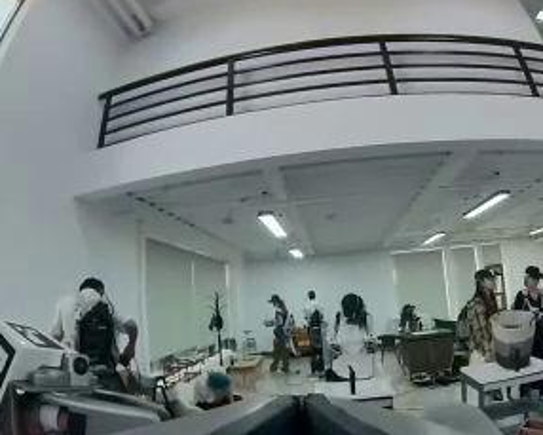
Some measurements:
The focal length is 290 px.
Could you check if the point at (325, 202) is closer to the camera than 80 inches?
No

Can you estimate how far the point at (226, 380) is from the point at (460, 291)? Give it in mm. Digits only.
5006

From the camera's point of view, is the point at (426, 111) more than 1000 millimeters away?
Yes

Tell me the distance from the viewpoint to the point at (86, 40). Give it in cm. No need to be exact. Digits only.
287

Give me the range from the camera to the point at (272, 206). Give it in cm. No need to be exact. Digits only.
415

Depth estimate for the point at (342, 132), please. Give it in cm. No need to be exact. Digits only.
221

